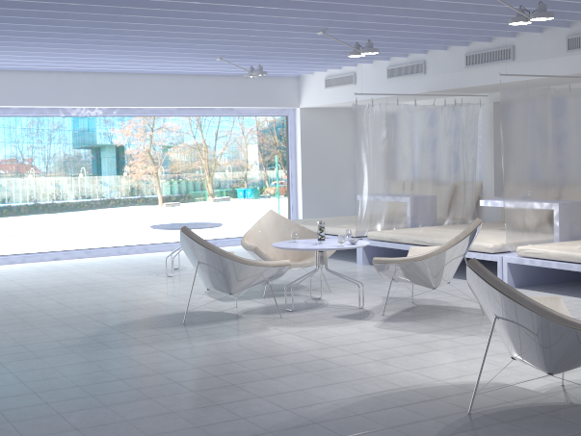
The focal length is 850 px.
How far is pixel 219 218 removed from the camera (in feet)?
46.2

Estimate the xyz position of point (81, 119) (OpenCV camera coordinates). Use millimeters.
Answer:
(-3172, -1491, 12770)

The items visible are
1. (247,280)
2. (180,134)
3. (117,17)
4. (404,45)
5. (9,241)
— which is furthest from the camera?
(180,134)

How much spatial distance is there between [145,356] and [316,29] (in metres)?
4.00

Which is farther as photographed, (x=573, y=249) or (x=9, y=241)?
(x=9, y=241)

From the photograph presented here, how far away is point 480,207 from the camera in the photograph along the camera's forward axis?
1110cm

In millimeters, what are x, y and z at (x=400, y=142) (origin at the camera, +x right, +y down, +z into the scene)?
(1291, -889, 10185)

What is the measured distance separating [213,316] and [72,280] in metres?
2.81

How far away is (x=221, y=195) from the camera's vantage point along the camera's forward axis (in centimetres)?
1409

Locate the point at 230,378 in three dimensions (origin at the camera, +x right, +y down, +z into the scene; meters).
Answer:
(-0.35, 0.93, 4.94)

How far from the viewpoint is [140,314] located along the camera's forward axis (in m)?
7.04

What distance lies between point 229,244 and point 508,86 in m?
4.61

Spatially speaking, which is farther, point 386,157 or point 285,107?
point 285,107

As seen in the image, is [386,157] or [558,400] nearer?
[558,400]

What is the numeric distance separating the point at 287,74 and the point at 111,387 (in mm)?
8406

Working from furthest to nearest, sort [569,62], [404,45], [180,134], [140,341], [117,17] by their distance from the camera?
[180,134] > [404,45] > [569,62] > [117,17] > [140,341]

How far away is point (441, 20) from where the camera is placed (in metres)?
8.11

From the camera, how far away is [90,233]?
12.9 meters

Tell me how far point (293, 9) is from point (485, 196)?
16.5 feet

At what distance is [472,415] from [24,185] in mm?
9570

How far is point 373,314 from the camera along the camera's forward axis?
688cm

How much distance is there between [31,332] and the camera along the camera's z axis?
6.35 meters

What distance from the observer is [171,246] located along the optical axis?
11.9 meters
